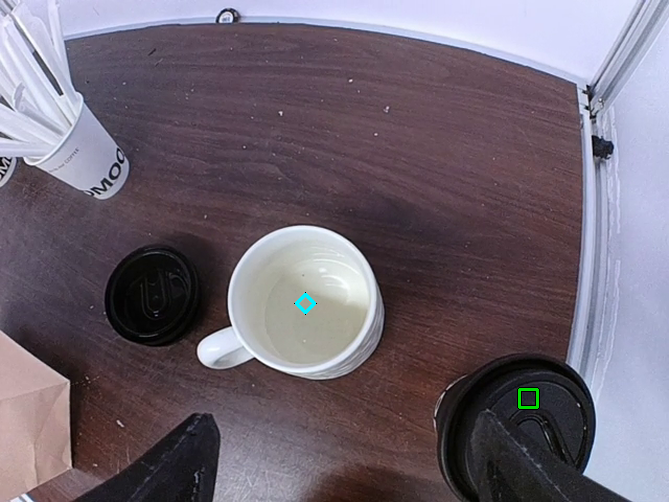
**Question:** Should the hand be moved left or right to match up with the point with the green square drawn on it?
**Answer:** Right

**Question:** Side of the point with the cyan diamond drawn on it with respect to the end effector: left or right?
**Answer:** Left

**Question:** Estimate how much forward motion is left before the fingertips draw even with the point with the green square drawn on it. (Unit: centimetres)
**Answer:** 3.9 cm

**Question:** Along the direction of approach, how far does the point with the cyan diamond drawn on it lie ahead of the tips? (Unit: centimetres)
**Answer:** 17.9 cm

